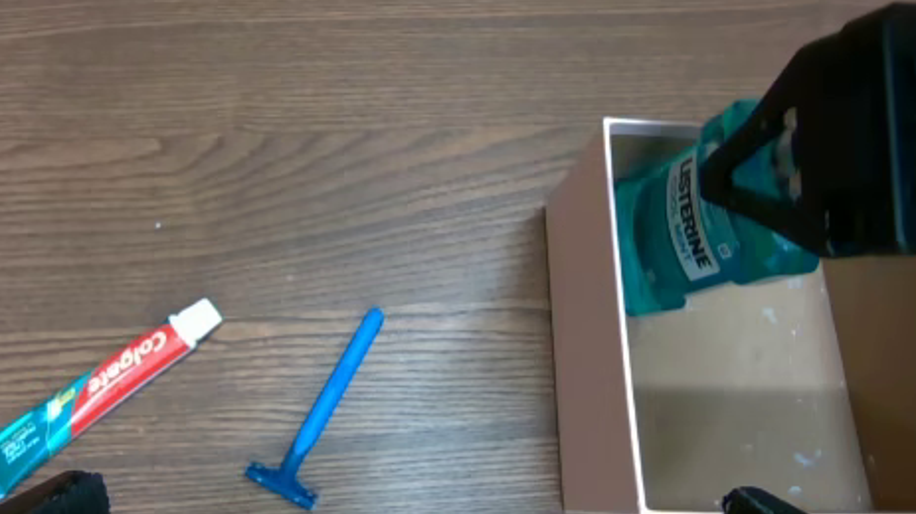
The blue razor at (277,479) sits toward which compass direction, east or west, if this photo was taken with the camera level and looking south?
=> east
If I drag the toothpaste tube at (18,449) straight toward the slim blue plastic handle at (343,372), which way does it move in the image, left or right?
=> right
When handing tools across in bottom-to-top image order, which of the slim blue plastic handle at (343,372) or the blue razor at (277,479) passes over last?
=> the slim blue plastic handle
If horizontal pixel positions are counted from the image's right edge, is the toothpaste tube at (18,449)'s value smaller or larger than the gripper's?
=> larger
Suppose someone pokes the blue razor at (277,479) so it slides left in the picture; does it go away from the centre or toward the centre of the frame?
=> away from the centre
